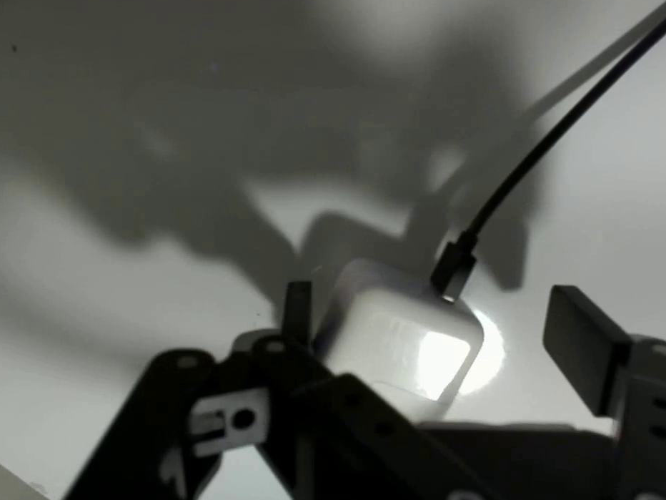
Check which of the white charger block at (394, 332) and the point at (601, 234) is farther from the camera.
My answer is the point at (601, 234).
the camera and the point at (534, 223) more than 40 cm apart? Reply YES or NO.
NO
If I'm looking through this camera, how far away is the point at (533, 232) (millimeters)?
The camera is 179 mm from the point at (533, 232).
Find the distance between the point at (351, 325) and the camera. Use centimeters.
It's 14.8 cm away.
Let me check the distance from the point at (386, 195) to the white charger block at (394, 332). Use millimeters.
That's roughly 47 mm.
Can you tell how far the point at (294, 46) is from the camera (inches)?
It's about 6.1 in away.
